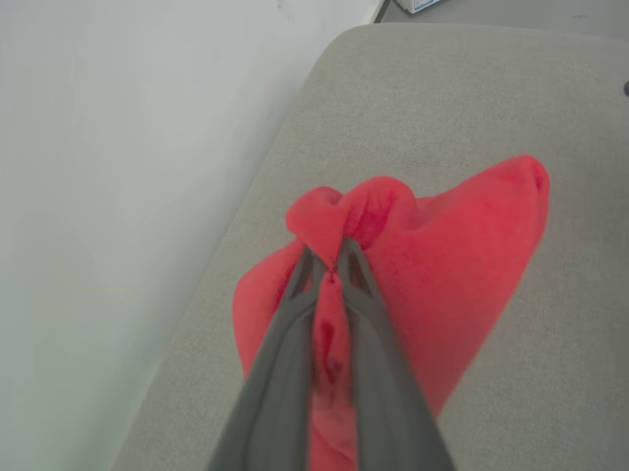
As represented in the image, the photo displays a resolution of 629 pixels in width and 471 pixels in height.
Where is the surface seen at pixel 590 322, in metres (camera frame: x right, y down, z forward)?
(0.277, 0.089, 0.293)

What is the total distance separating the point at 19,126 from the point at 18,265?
6.26 inches

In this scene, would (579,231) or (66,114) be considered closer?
(579,231)

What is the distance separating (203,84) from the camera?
491 mm

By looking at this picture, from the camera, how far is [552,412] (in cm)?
27.4

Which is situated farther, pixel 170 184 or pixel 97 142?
pixel 170 184

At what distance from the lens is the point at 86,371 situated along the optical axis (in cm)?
51.1

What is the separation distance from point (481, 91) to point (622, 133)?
18.1 centimetres

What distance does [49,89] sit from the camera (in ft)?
1.14

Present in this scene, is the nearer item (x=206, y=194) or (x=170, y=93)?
(x=170, y=93)

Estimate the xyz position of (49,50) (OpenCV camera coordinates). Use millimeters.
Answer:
(-272, -191, 334)

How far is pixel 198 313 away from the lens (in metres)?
0.42

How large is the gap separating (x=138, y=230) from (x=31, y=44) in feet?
0.83

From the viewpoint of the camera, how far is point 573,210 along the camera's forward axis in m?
0.34

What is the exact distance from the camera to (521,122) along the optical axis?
386 mm

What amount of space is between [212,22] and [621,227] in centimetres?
59.5

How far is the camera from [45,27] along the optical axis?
1.063 ft
